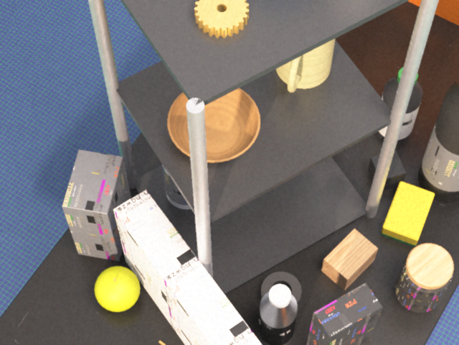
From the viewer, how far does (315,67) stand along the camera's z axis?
4.372 ft

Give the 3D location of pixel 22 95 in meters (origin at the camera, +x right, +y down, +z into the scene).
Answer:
(-0.515, -0.192, 2.513)

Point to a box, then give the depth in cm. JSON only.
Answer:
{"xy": [96, 203], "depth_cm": 143.4}

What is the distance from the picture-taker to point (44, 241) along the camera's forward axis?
7.646 feet

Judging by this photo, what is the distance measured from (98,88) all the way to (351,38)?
92.4 centimetres

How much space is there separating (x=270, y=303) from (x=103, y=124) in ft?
3.84

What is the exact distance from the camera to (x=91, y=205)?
4.700 ft

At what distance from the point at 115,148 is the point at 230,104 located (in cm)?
112.5

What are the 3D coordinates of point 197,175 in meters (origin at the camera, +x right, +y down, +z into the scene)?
(-0.036, 0.004, 1.145)

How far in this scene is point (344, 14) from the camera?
3.541ft

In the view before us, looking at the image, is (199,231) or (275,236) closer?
(199,231)

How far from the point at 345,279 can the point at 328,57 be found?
1.214 feet

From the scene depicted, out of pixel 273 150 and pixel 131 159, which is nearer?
pixel 273 150

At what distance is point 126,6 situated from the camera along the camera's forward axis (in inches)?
42.86

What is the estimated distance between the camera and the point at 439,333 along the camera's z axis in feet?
7.30

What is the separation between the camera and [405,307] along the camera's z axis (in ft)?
5.04

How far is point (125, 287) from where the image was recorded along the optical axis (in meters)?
1.50

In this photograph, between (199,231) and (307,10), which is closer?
(307,10)

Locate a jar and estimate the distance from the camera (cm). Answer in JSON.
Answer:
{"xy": [424, 277], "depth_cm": 144.9}
